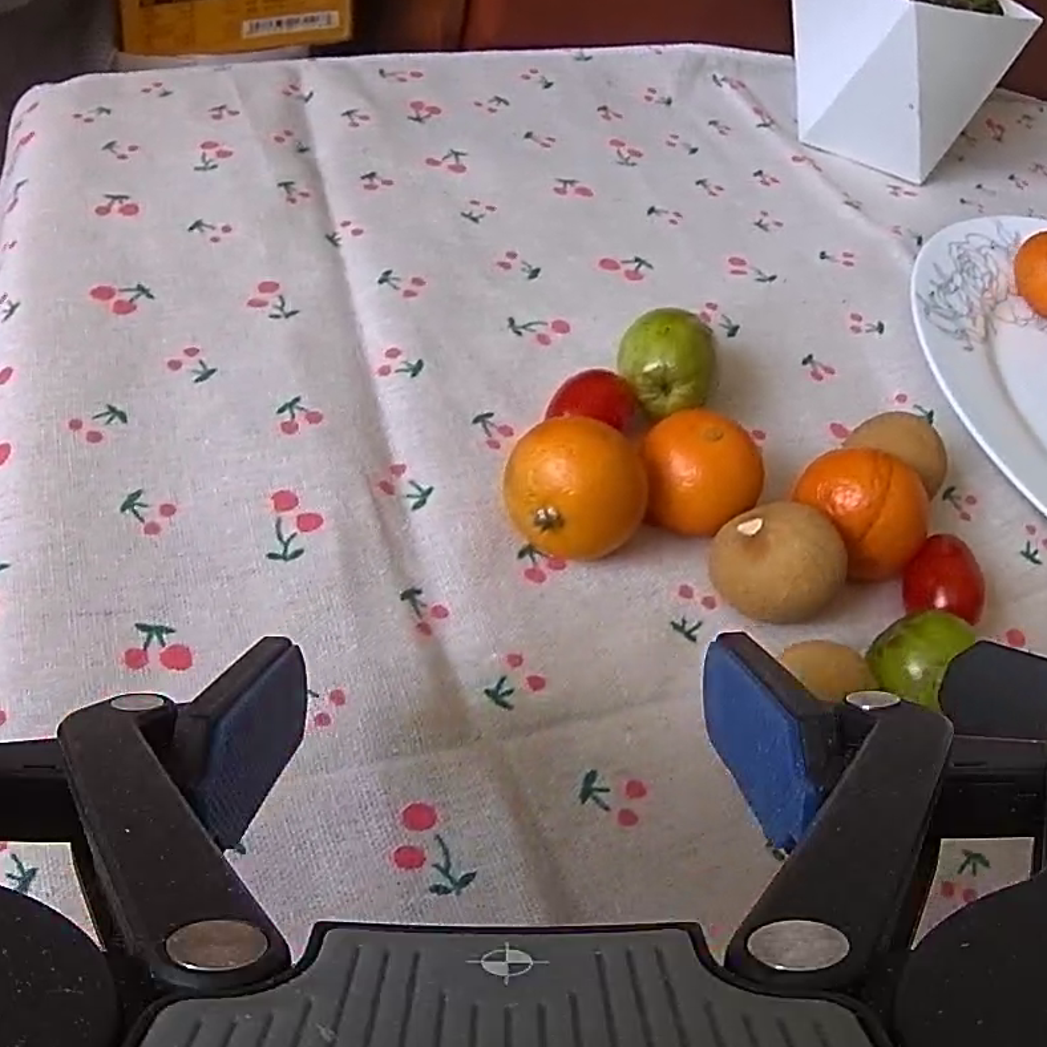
**Question:** Camera-wise, the large orange at (570, 485) or the white faceted plant pot, which is closer? Answer in JSON.
**Answer:** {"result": "large orange"}

**Question:** Width of the large orange at (570, 485) greater than 7 centimetres? Answer in JSON.
**Answer:** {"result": false}

